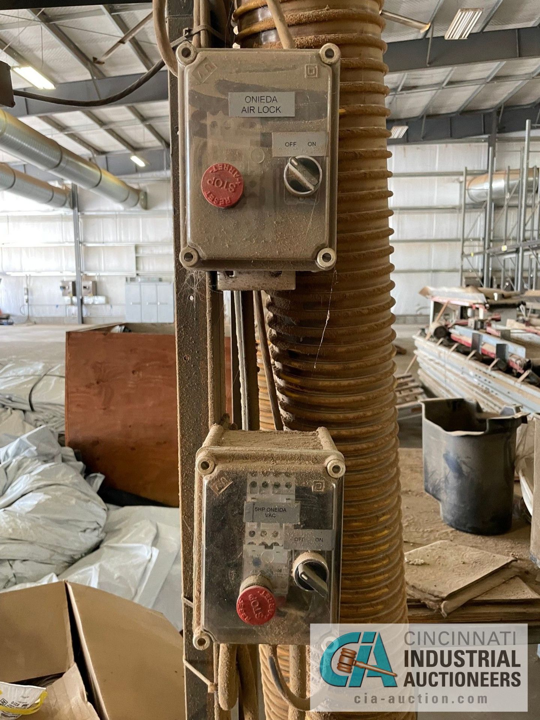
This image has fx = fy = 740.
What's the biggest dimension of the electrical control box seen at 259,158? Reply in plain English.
Somewhere around 24.9 cm.
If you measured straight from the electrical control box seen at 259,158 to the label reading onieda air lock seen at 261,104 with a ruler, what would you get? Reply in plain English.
Estimated: 6.0 cm.
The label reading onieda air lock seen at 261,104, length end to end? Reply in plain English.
Roughly 7.4 cm.
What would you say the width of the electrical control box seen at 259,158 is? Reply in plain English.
The electrical control box seen at 259,158: about 17.6 cm.
